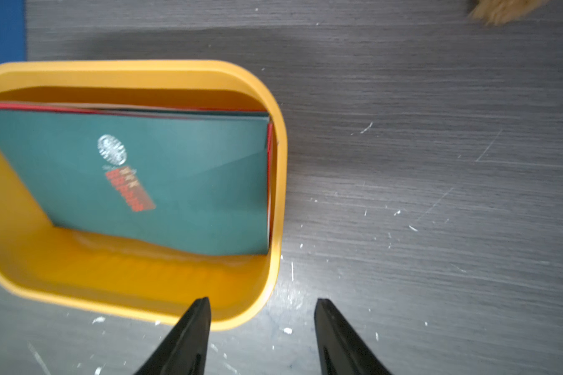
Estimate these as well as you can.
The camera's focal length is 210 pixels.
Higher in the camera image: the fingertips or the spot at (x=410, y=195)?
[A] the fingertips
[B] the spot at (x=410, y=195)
B
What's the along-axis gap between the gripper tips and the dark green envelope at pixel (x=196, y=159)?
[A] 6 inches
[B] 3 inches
B
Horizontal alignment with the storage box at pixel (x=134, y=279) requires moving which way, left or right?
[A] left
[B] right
A
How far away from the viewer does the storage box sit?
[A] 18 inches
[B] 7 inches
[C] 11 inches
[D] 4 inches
B
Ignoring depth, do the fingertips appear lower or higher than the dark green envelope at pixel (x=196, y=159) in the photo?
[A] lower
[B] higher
A
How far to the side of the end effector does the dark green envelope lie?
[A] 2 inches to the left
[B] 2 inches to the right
A
